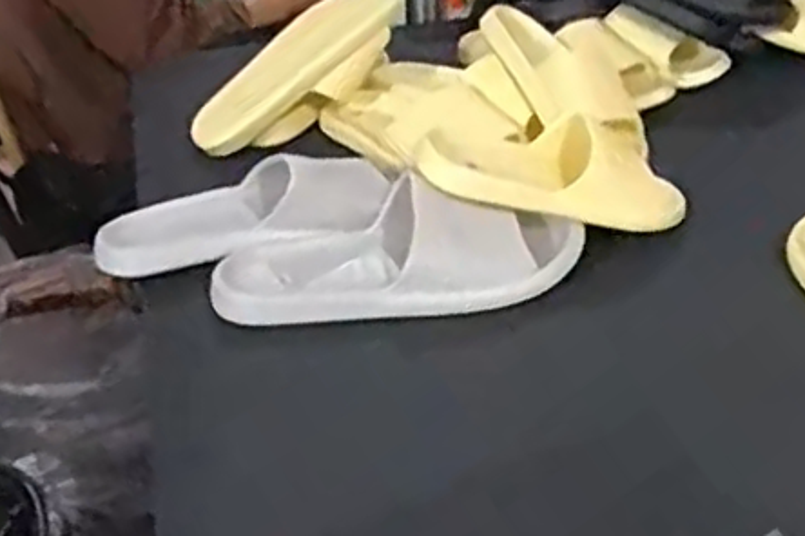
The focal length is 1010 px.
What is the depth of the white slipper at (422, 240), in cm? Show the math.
Edges: (218, 263), (585, 242)
True size across the view: about 28.0 cm
Size in the image = sqrt((585 - 218)^2 + (263 - 242)^2) = 368 px
Depth = focal length * true size / size in the image = 1010 * 28.0 / 368 = 76.8 cm
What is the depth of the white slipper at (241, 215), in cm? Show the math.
Edges: (93, 245), (389, 180)
True size across the view: about 25.0 cm
Size in the image = sqrt((389 - 93)^2 + (245 - 180)^2) = 303 px
Depth = focal length * true size / size in the image = 1010 * 25.0 / 303 = 83.3 cm
